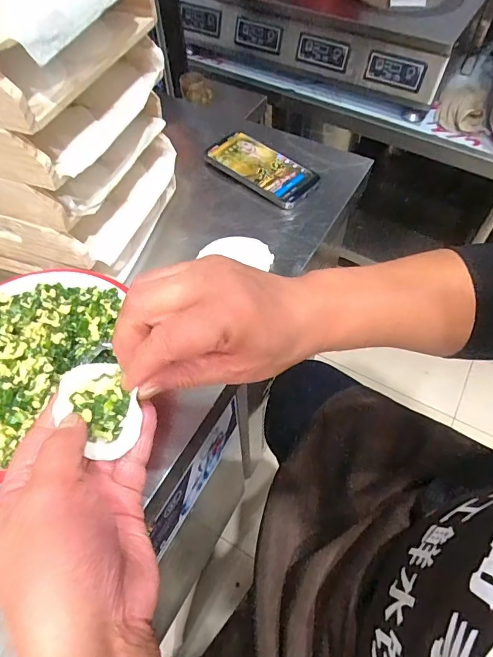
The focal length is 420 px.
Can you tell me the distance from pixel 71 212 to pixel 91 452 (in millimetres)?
234

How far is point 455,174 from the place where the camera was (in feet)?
3.360

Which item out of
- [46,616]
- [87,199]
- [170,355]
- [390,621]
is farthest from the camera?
[87,199]

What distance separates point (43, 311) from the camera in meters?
0.348

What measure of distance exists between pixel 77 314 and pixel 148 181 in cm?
21.6

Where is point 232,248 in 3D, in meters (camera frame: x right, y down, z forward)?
(-0.017, -0.099, 0.522)

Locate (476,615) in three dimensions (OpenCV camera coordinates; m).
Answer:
(0.132, 0.164, 0.240)

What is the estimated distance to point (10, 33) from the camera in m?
0.276

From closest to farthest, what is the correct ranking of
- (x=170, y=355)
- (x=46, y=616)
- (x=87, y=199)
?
(x=46, y=616) → (x=170, y=355) → (x=87, y=199)

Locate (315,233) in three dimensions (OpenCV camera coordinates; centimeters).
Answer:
(8.9, -12.2, 54.4)

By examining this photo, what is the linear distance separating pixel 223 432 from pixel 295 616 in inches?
8.47

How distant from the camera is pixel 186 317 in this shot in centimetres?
24.6

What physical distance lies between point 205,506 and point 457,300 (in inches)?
36.49

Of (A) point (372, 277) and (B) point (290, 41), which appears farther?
(B) point (290, 41)

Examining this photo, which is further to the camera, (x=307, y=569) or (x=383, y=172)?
(x=383, y=172)

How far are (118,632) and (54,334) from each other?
0.234m

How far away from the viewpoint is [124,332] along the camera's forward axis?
260 millimetres

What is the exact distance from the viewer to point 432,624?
26.8 centimetres

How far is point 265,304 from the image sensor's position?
25.5 cm

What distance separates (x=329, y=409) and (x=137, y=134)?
428mm

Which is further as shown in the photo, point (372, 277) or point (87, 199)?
point (87, 199)

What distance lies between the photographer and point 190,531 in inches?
40.78

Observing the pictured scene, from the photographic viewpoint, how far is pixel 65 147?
36.8 cm
